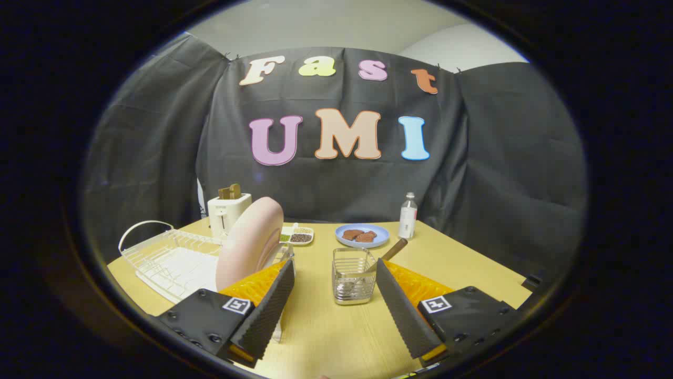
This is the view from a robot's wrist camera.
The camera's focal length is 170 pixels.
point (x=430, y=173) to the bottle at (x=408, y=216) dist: 46.2 centimeters
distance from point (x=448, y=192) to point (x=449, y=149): 31.7 centimeters
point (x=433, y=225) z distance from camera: 94.5 centimeters
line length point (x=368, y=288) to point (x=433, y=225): 87.9 centimeters
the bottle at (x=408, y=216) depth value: 59.8 centimeters
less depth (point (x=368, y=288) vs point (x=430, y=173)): point (x=368, y=288)
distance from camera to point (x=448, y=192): 91.8 centimeters
